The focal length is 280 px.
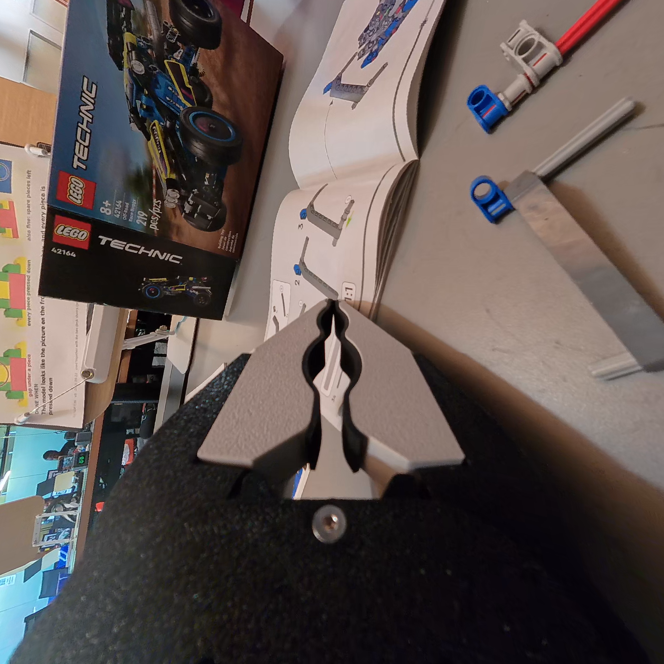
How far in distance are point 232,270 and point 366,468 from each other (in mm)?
260

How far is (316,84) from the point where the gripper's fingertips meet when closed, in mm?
148

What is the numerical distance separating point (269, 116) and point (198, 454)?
0.307m

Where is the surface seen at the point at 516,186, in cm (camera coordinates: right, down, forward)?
(5.6, -4.4, 8.4)

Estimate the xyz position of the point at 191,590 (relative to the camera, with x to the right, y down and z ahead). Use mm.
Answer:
(-21, 39, 42)

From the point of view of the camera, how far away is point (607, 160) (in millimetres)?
78

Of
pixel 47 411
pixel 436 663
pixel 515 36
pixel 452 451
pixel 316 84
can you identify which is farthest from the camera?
pixel 47 411

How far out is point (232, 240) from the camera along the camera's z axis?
276mm

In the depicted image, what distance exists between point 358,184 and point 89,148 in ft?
0.670

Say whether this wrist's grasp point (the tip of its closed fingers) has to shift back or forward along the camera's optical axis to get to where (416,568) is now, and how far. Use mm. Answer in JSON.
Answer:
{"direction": "back", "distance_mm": 108}

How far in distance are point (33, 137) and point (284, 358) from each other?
38.6cm

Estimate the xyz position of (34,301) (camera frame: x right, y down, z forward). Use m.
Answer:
(-0.306, -0.031, 0.287)

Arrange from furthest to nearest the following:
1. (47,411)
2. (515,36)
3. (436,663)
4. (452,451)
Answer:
(47,411)
(515,36)
(452,451)
(436,663)

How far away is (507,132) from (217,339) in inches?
11.75

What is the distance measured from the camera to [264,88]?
0.253 metres

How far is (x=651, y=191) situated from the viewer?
71 millimetres

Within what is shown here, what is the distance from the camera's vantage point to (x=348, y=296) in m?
0.149

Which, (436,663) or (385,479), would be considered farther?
(385,479)

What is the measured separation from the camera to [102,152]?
0.672 feet

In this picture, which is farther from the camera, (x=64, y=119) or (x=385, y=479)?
(x=64, y=119)

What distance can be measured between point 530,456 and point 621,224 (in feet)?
0.226

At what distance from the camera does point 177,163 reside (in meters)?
0.232

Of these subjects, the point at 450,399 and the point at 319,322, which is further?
the point at 319,322

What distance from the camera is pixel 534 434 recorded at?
0.083m

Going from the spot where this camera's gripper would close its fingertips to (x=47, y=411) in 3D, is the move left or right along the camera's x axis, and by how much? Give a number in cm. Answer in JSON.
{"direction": "left", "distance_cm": 30.6}

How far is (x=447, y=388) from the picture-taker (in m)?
0.084

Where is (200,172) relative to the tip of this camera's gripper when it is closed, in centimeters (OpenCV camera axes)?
(-11.5, -12.5, 9.0)
